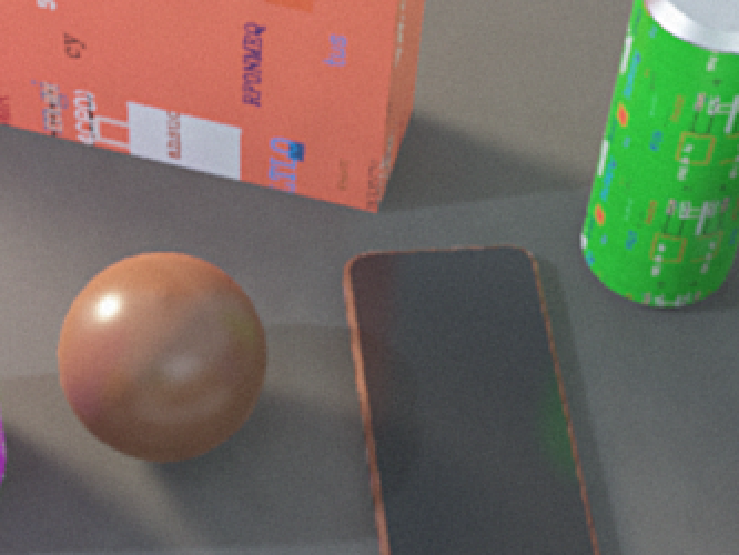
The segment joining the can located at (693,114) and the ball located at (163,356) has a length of 180 millimetres.
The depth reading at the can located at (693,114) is 629 millimetres.
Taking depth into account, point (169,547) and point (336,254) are 132 millimetres apart.
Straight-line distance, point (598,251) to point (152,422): 178 millimetres.
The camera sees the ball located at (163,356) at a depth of 610 millimetres.
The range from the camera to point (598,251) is 703 millimetres.
